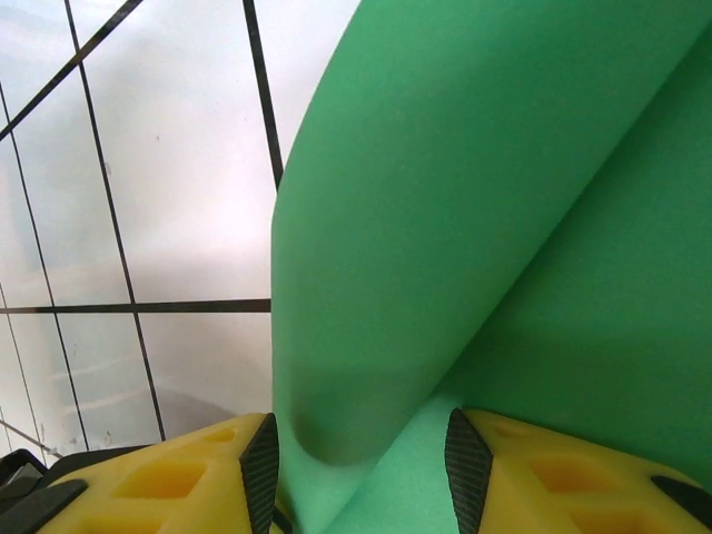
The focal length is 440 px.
Point (89, 111) sits 6.8 inches from the camera.
Point (671, 348) sits 2.6 inches from the camera.
Point (706, 240) sits 2.4 inches from the camera.
Point (189, 482) sits 2.8 inches from the camera.
Point (562, 295) sits 3.0 inches from the camera.
Point (158, 148) sits 5.7 inches from the camera.
The camera's distance to point (129, 174) comes out to 6.4 inches.
